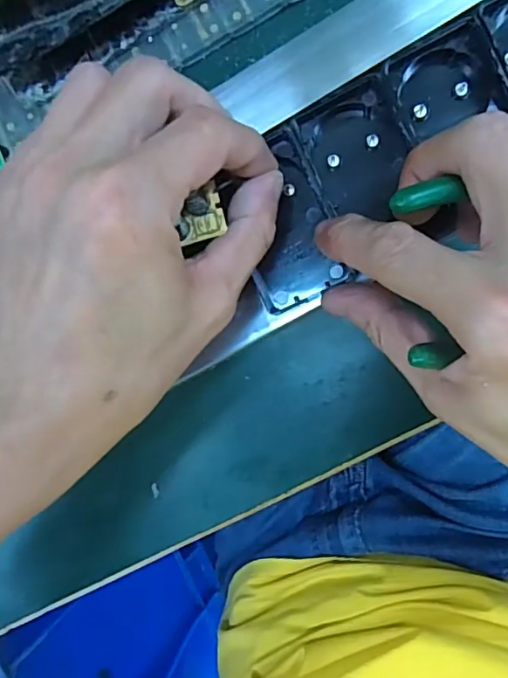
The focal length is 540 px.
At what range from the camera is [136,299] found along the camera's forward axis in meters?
0.167

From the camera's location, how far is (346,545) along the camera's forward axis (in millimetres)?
402

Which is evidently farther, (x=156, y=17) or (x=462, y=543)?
(x=462, y=543)

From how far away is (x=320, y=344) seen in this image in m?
0.302

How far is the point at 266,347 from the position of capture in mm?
311

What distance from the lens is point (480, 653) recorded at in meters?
0.331

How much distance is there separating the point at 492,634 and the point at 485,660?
1.8cm

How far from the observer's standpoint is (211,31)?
0.294 metres

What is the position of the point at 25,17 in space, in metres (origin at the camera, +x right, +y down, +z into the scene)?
(-0.120, -0.169, 0.282)

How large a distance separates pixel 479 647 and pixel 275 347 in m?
0.226

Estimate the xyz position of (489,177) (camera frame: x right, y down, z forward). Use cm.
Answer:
(7.3, -5.0, 16.2)

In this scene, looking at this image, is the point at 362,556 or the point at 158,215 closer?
the point at 158,215

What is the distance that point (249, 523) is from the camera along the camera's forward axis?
47.2 cm

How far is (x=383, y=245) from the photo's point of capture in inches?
6.98

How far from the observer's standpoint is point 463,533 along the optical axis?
392 millimetres

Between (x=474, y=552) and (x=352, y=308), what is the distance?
26.8cm

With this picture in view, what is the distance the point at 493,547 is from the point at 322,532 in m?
0.123

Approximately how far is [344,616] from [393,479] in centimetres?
10.2

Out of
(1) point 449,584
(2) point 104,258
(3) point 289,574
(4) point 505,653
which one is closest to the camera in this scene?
(2) point 104,258

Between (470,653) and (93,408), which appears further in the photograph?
(470,653)

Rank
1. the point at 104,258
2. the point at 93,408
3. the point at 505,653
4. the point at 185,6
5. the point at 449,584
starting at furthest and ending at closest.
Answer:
the point at 449,584, the point at 505,653, the point at 185,6, the point at 93,408, the point at 104,258

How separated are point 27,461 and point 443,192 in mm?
164

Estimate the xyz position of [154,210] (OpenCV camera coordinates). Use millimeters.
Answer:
(-29, -38, 159)
